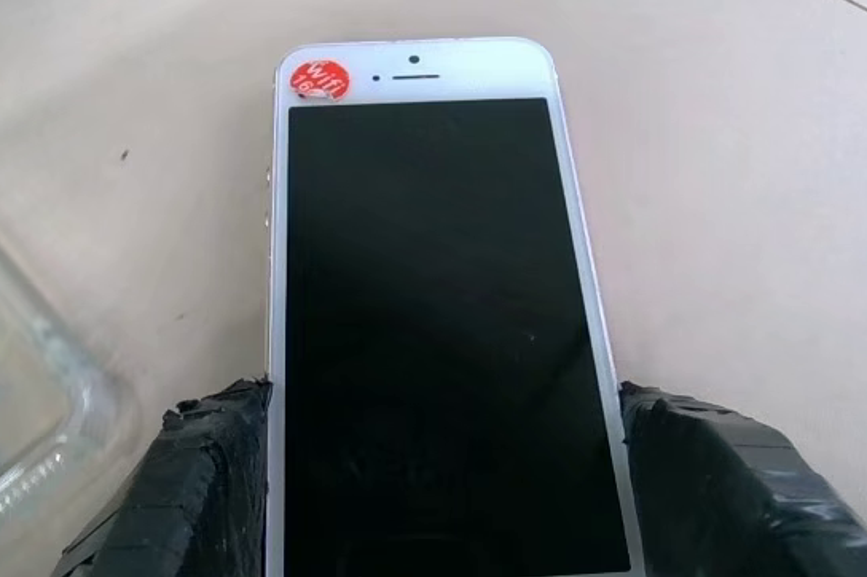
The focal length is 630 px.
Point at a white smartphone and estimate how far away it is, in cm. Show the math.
Location: (443, 378)
Edges: (271, 381), (613, 366)
Apparent size = sqrt((613 - 271)^2 + (381 - 366)^2) = 342 px
True size ≈ 5.3 cm
Distance from the camera = focal length * true size / apparent size = 630 * 5.3 / 342 = 9.8 cm
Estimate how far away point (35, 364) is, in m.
0.108
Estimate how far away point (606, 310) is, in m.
0.114
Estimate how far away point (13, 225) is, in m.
0.120
